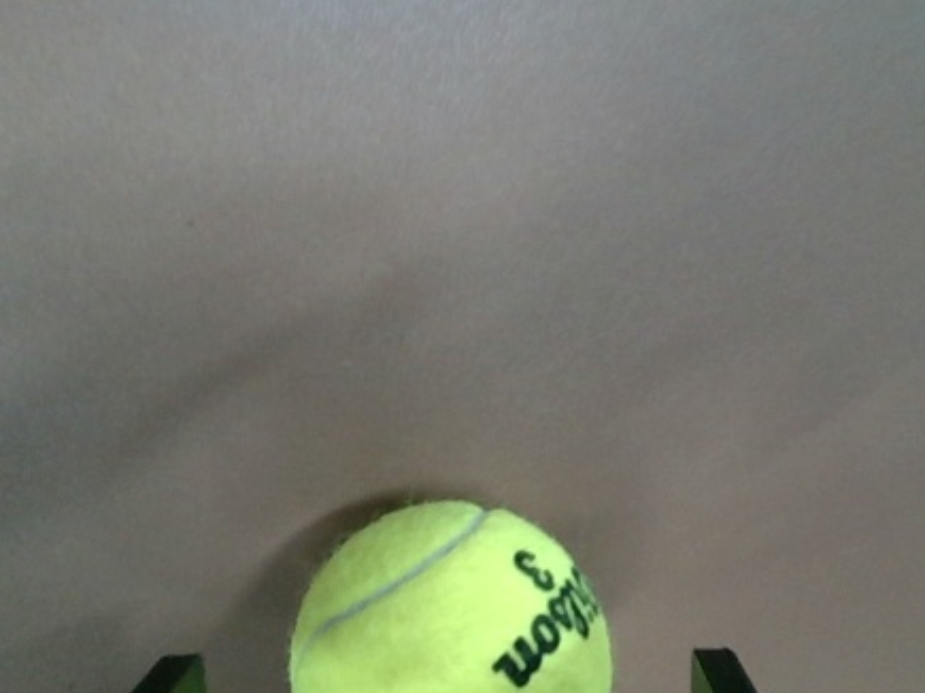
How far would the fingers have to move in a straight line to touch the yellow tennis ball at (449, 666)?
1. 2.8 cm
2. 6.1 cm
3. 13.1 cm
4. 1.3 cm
4
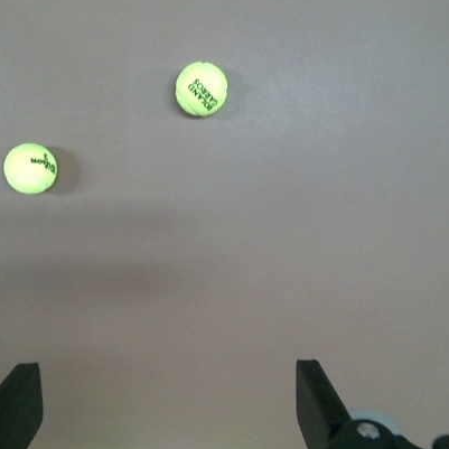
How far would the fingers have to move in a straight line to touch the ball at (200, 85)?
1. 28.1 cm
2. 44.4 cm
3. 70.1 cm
2
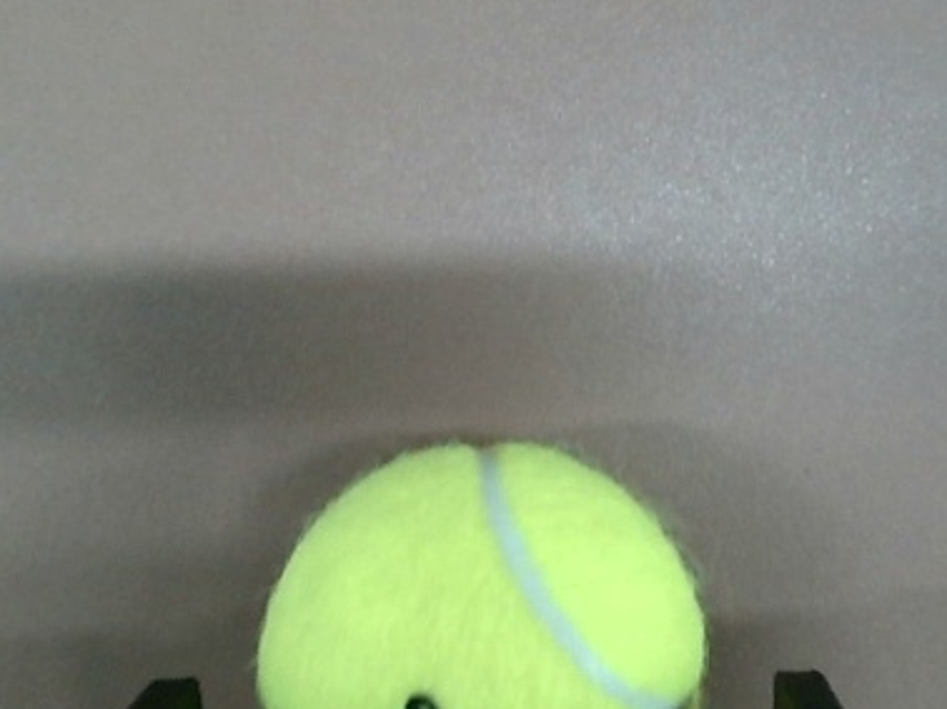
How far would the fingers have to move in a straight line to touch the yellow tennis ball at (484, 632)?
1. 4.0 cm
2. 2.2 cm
1
